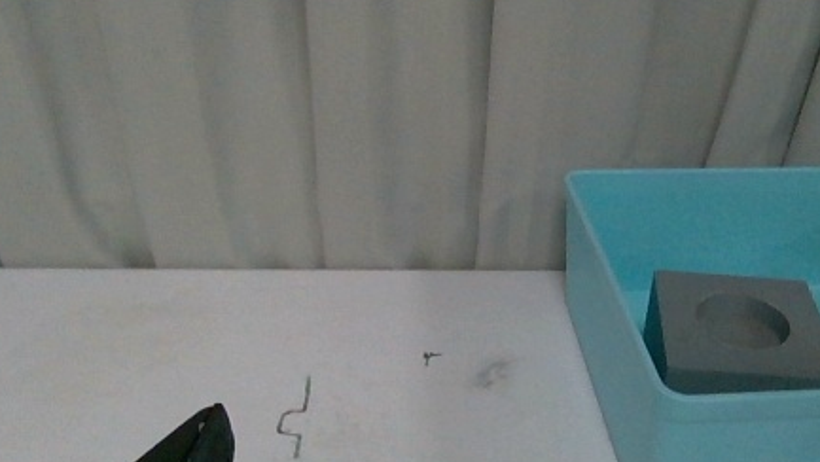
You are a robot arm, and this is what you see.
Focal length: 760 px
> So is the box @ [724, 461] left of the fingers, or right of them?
Right
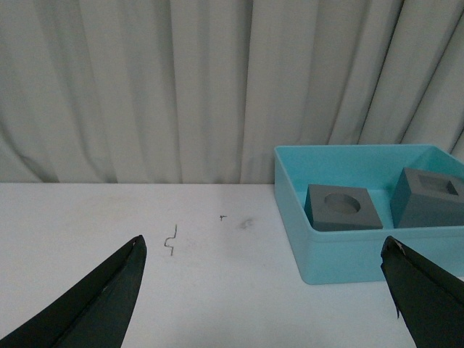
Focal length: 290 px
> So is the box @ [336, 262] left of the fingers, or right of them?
Right
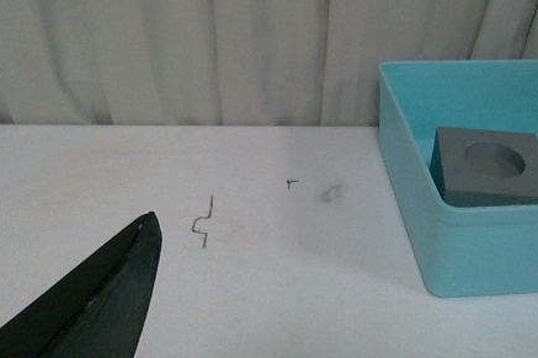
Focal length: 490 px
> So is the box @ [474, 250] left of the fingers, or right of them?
Right
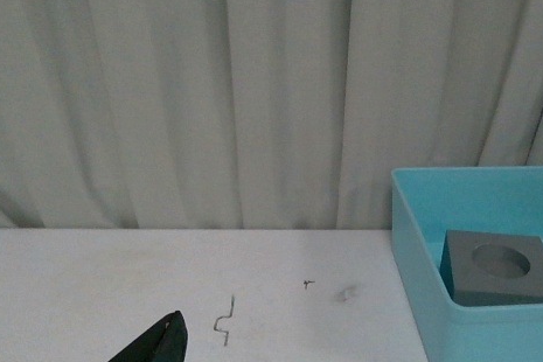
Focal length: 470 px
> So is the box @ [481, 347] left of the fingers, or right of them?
Right
